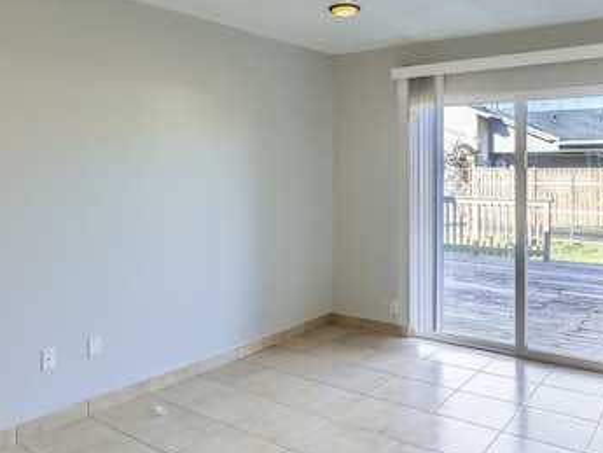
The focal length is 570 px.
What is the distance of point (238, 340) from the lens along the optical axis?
433cm

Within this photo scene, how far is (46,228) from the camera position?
3.05m

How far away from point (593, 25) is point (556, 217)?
135cm

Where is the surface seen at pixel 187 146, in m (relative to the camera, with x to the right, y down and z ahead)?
(-0.76, -0.54, 3.81)

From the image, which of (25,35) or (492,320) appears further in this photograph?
(492,320)

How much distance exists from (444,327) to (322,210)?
4.66 ft

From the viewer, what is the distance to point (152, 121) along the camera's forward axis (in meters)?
3.55

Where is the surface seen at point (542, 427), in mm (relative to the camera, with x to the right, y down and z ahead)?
(1308, 1083, 3170)

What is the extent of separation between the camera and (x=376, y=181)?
4876mm

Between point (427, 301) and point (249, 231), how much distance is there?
1.58 metres

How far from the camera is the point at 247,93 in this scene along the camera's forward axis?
422 centimetres

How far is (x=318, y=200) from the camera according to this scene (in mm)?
5003

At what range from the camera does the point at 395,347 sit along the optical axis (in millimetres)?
4576

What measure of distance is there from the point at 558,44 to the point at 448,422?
8.67 feet

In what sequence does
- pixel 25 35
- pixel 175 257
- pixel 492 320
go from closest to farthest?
pixel 25 35
pixel 175 257
pixel 492 320

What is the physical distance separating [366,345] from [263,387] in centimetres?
115

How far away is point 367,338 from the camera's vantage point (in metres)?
4.81

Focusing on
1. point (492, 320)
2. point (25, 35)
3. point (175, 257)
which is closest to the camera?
point (25, 35)

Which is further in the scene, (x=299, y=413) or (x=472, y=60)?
(x=472, y=60)

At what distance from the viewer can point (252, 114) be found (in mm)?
4281

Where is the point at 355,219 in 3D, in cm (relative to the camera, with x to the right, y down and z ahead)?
(48, -7, 503)

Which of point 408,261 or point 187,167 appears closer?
point 187,167

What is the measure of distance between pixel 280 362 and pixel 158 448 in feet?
4.57
